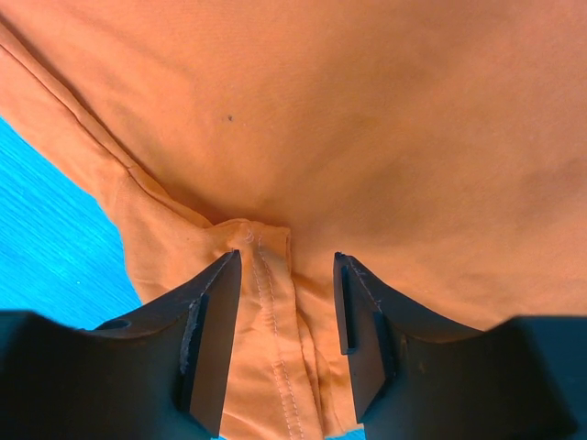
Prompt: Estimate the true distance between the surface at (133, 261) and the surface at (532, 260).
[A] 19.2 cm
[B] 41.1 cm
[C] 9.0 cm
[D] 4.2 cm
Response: A

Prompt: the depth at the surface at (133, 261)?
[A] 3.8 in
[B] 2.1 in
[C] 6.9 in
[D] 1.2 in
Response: C

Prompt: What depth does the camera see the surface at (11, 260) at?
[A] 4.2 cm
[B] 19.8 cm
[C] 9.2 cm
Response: B

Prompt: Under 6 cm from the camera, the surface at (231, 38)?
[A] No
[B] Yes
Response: A

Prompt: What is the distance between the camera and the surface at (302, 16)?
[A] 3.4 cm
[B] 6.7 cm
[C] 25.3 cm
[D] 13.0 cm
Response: D

